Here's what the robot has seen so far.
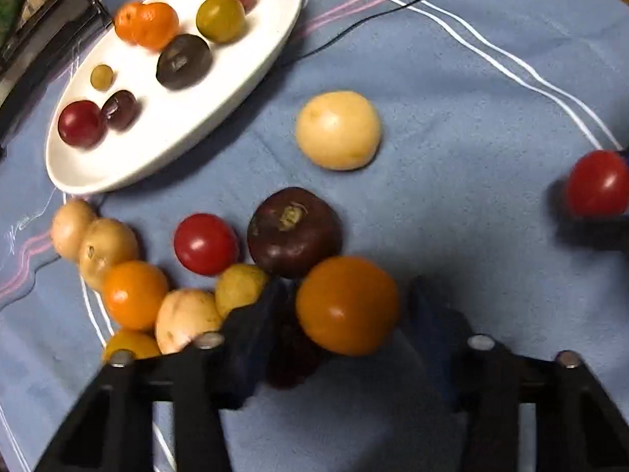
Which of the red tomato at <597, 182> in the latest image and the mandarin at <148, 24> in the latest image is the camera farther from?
the mandarin
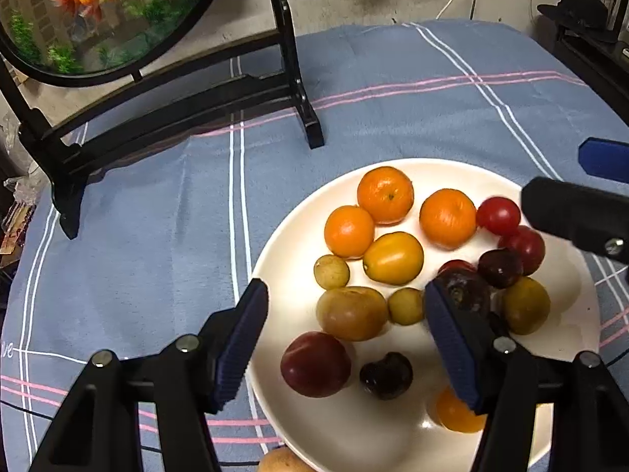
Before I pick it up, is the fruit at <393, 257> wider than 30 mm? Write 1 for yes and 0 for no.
1
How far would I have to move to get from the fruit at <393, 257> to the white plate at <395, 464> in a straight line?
139 mm
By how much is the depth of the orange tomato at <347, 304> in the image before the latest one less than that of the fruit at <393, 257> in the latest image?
100 mm
